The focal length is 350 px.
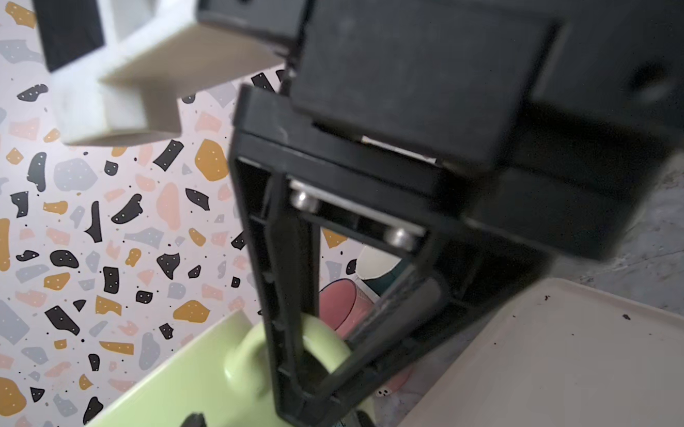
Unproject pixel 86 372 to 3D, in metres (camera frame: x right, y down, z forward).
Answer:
(-0.437, 0.254, 0.510)

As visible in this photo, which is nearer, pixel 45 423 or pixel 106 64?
pixel 106 64

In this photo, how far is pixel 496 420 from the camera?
33.3cm

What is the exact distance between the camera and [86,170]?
1.618 feet

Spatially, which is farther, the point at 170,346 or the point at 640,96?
the point at 170,346

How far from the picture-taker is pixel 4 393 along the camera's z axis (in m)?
0.460

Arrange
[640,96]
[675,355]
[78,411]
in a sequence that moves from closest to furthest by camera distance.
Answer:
[640,96]
[675,355]
[78,411]

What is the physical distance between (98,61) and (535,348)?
399 mm

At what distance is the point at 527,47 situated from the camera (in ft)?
0.162

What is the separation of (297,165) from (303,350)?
57mm

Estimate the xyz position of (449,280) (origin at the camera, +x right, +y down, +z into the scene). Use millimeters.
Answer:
(22, 14, 81)

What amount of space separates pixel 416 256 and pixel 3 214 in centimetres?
64.9

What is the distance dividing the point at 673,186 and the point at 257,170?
1.509 feet

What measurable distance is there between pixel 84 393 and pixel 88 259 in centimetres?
22.1

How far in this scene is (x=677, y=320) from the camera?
303 millimetres

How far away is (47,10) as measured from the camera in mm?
87

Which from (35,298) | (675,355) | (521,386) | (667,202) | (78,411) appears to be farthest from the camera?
(78,411)

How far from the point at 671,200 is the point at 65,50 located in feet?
1.595

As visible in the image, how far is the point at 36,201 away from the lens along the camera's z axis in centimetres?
46.6

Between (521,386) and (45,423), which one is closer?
(521,386)

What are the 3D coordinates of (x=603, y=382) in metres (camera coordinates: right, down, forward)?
(0.200, 0.125, 0.309)

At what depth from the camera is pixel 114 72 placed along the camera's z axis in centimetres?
8.8

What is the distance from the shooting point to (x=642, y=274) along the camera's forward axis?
35.6 centimetres
